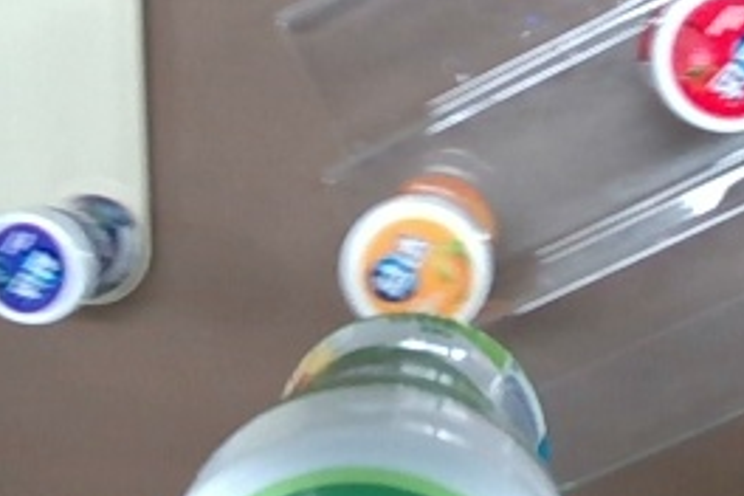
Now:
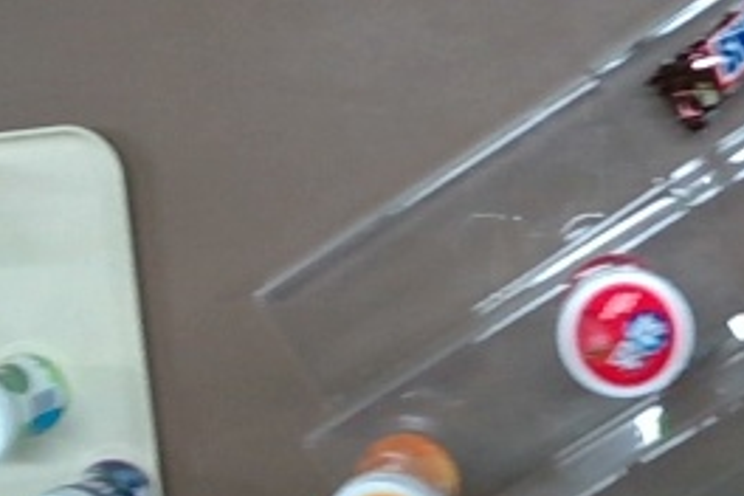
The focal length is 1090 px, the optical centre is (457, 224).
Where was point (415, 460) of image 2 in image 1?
[457, 197]
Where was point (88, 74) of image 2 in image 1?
out of view
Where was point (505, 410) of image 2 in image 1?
[545, 180]
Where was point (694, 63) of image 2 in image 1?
out of view
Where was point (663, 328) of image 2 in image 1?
out of view
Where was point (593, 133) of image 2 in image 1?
out of view
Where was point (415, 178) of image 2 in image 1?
out of view
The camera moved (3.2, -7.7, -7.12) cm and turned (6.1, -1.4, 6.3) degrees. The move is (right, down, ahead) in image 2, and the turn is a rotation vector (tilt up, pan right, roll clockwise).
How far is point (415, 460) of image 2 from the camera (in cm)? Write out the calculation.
Match in image 1: (457, 197)
Lens distortion: small
With the camera's turn undone = (457, 197) rotated by (-6.1, 1.4, -6.3) degrees = (487, 312)
Parallax in y = 312 - 460 = -148 px
Pixels from centre = 312 - 224 = 88 px
Depth = (focal length * move down - pixels from centre * move ahead) / parallax = (1090 * (-7.7) - 88 * (-7.12)) / (-148) = (-8393 - (-626.56)) / (-148) = -7766.44 / (-148) = 52.5 cm
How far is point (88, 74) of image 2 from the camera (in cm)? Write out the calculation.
Match in image 1: out of view, so can't triangulate
Depth by eye: about 65.5 cm
